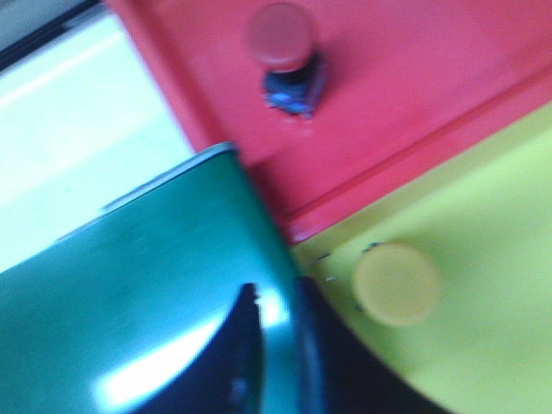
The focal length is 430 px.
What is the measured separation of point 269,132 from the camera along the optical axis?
0.297 meters

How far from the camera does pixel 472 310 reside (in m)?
0.262

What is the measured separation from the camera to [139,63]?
32.2 centimetres

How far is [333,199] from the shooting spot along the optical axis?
0.840 feet

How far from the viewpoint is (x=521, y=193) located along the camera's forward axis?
26.9 cm

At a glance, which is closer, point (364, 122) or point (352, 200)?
point (352, 200)

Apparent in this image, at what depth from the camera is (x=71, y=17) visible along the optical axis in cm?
33.5

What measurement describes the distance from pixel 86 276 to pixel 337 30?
0.228 m

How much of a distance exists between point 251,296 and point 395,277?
0.108 metres

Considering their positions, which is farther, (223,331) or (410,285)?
(410,285)

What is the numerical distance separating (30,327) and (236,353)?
0.187 m

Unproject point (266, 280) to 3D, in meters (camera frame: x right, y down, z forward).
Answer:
(-0.005, 0.036, 0.214)

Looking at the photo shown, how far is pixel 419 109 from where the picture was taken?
283mm

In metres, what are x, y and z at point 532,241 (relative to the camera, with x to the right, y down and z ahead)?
(0.155, 0.021, 0.263)

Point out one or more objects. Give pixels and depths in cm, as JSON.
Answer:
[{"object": "yellow tray", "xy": [494, 312], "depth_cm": 26.1}]

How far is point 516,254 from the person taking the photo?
0.264m

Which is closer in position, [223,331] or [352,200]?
[223,331]

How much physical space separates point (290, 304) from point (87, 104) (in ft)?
0.737
